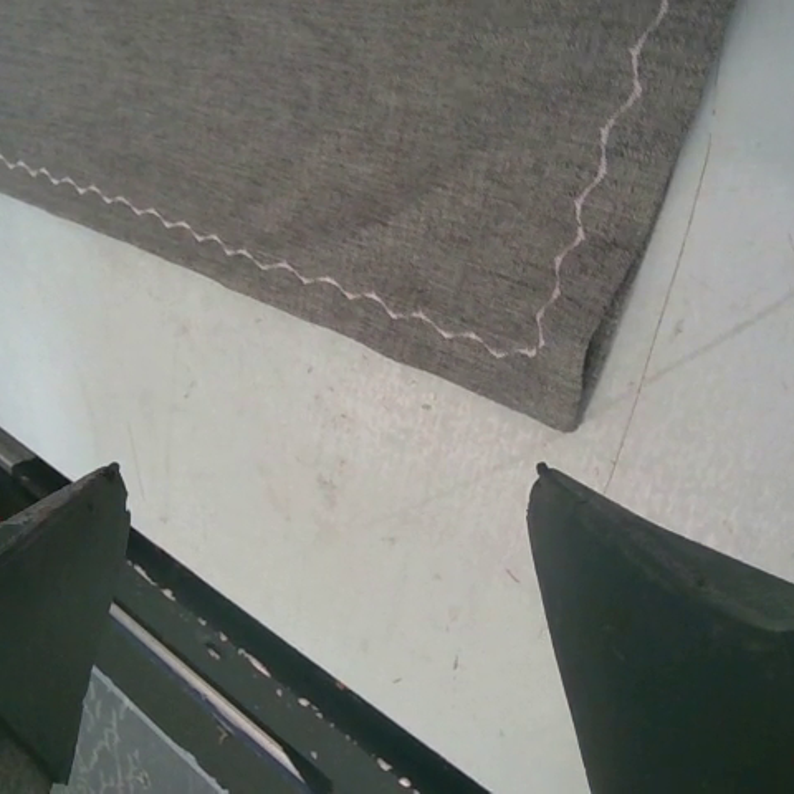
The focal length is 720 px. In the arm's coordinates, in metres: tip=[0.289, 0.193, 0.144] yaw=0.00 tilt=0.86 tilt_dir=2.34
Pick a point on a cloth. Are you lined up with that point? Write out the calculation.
Cloth: at (392, 161)
Spot straight below the gripper: (558, 357)
Offset right in the picture: about -0.071 m
Offset up in the picture: about 0.063 m
Picture right, in the arm's axes = (cos(yaw), sin(yaw)) = (cos(0.00), sin(0.00)) = (1.000, 0.000)
Picture up, in the arm's axes = (-sin(yaw), cos(yaw)) = (0.000, 1.000)
Move = offset right * picture right + offset up * picture up = -0.071 * (1.000, 0.000) + 0.063 * (0.000, 1.000) = (-0.071, 0.063) m
New position = tip + move = (0.289, 0.193) + (-0.071, 0.063) = (0.218, 0.256) m
Distance to move = sqrt((-0.071)^2 + 0.063^2) = 0.095 m
Lined up (within 0.02 m)? 0.095 >= 0.02, so no
